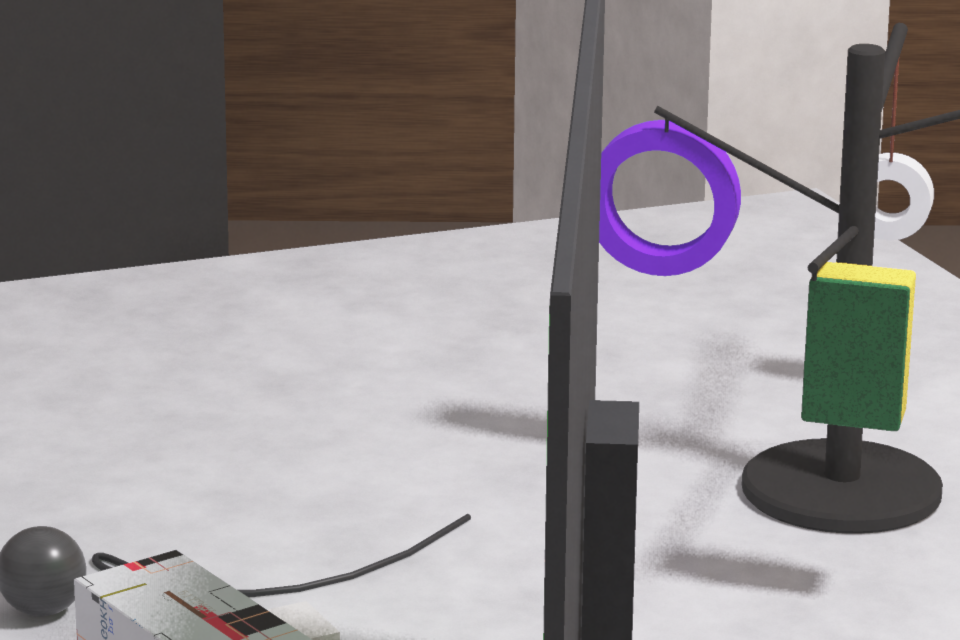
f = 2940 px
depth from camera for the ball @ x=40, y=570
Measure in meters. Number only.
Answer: 1.83
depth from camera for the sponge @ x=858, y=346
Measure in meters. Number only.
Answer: 1.82
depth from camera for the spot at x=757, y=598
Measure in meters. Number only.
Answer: 1.89
